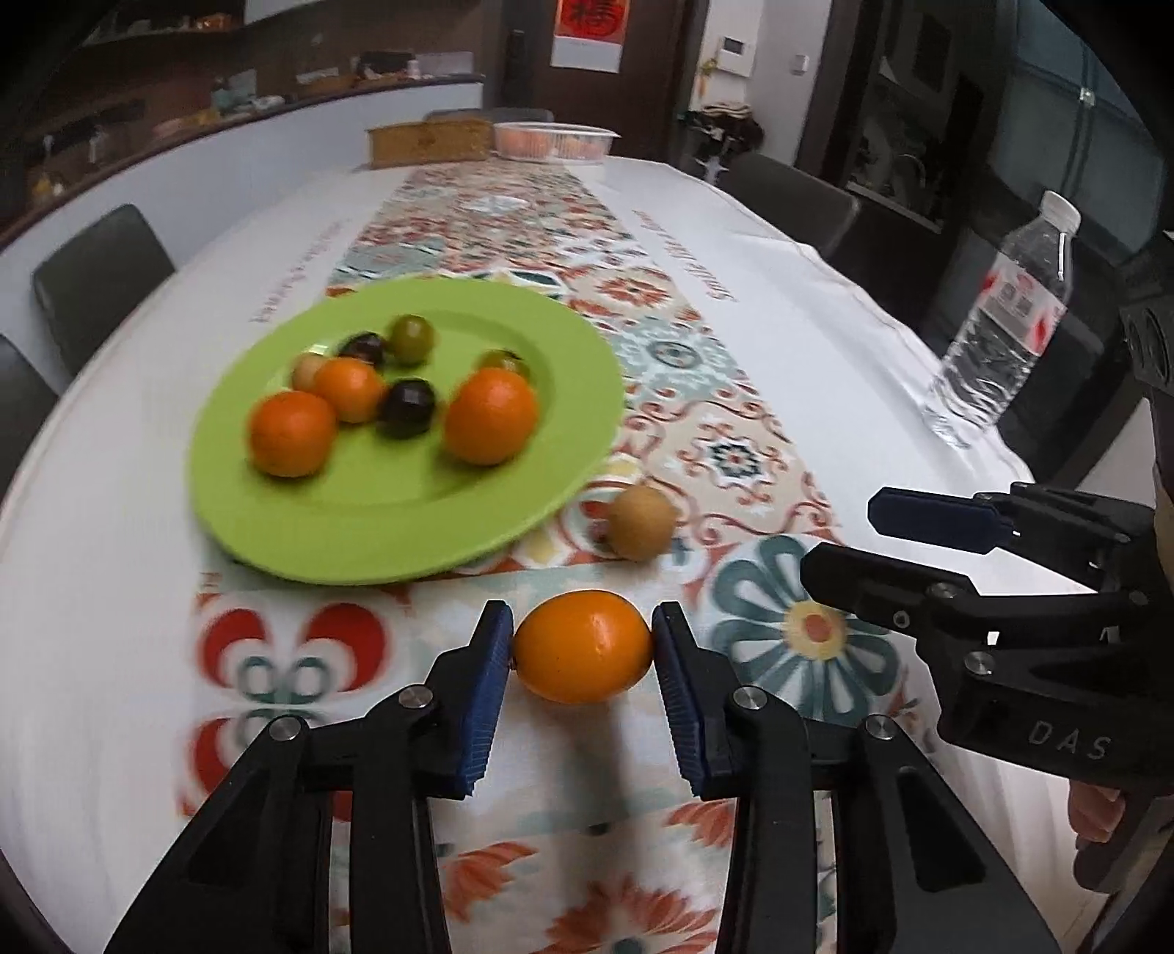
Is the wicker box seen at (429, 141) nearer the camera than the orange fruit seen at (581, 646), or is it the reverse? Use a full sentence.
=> Of the wicker box seen at (429, 141) and the orange fruit seen at (581, 646), the one in front from the camera's view is the orange fruit.
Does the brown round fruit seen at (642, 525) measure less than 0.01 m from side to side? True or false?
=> False
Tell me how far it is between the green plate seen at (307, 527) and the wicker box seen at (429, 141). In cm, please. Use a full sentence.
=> In the real scene, the green plate seen at (307, 527) and the wicker box seen at (429, 141) are separated by 91.6 cm, point to point.
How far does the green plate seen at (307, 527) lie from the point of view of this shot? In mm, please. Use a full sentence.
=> The green plate seen at (307, 527) has a depth from the camera of 145 mm.
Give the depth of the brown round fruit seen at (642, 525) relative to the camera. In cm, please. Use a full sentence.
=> The brown round fruit seen at (642, 525) sits 15.6 cm from the camera.
